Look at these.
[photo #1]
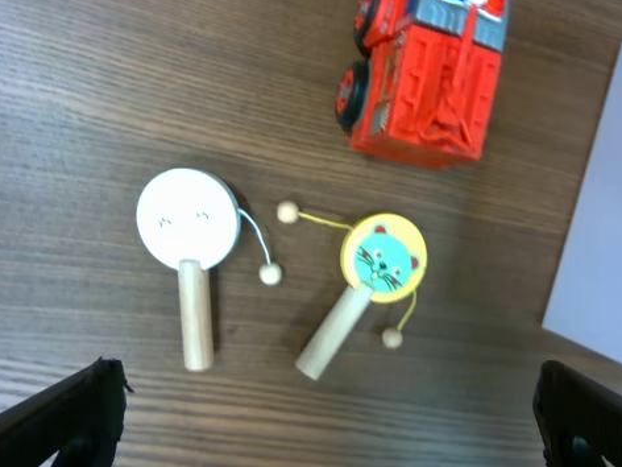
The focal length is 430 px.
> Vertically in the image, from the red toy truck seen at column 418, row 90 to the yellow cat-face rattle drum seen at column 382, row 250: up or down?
down
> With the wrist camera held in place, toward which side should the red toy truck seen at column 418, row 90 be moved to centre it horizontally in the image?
left
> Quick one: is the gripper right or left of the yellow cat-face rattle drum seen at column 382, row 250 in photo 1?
left
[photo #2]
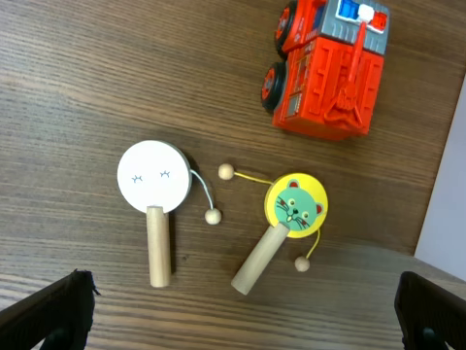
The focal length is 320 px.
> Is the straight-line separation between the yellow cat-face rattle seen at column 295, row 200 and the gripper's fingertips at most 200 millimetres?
yes
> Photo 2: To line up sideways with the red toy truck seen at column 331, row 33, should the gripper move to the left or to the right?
right
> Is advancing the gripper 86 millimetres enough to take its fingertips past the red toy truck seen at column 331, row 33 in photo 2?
no
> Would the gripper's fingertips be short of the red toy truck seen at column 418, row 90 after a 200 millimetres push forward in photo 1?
no
